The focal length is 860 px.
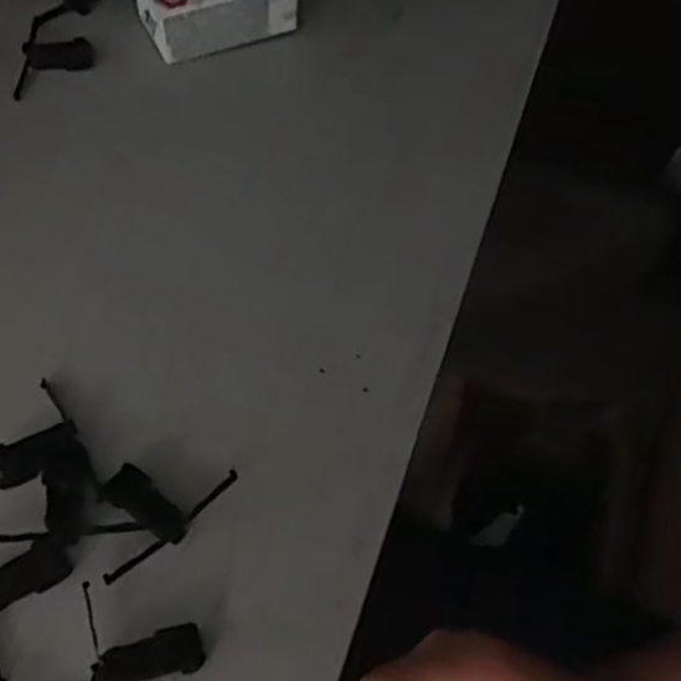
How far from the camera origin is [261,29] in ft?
2.195

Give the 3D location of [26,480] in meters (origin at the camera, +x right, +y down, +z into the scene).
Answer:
(-0.163, 0.073, 0.435)

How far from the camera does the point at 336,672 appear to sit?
0.389m

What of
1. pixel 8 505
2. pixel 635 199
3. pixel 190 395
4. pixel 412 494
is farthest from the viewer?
pixel 635 199

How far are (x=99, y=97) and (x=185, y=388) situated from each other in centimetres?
27.2

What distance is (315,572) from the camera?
1.380 feet

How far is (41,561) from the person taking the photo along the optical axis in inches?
16.05

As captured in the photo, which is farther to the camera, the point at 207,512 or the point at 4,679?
the point at 207,512

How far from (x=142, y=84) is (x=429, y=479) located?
0.438m

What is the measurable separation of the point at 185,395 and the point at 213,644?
14.5cm

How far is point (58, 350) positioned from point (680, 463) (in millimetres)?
570

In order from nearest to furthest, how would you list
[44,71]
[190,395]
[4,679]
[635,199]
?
[4,679], [190,395], [44,71], [635,199]

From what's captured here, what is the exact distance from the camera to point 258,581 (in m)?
0.415

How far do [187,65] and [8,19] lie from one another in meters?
0.159

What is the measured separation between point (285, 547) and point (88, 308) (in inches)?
8.55

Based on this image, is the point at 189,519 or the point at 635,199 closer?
the point at 189,519

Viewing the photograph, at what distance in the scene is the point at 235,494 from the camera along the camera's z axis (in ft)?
1.435

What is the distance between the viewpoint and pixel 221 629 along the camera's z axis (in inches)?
15.63

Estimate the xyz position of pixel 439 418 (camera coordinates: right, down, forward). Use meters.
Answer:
(0.099, 0.079, 0.860)

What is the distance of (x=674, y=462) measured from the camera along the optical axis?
798mm

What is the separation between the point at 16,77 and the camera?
2.058ft

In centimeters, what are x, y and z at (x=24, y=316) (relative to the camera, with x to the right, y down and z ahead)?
(-19.7, -1.4, 53.0)
